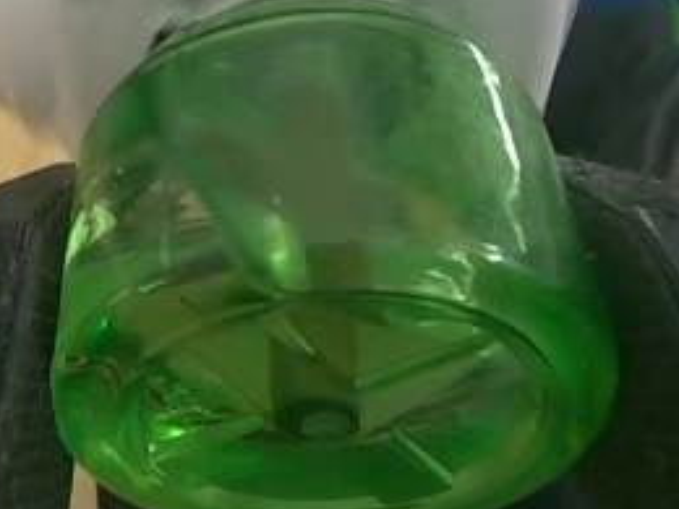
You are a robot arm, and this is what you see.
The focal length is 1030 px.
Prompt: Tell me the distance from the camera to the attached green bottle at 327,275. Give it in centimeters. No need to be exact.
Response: about 7 cm

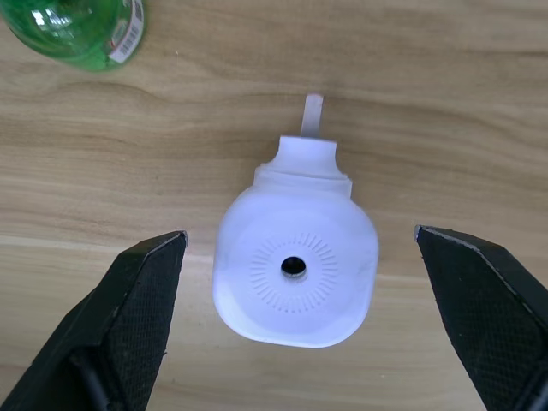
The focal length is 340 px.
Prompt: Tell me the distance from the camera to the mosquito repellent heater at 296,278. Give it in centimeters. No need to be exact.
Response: about 10 cm

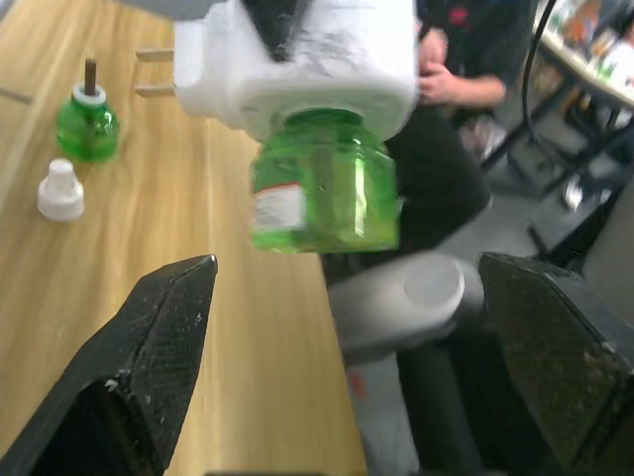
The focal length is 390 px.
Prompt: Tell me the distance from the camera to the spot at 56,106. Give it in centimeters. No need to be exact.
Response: about 34 cm

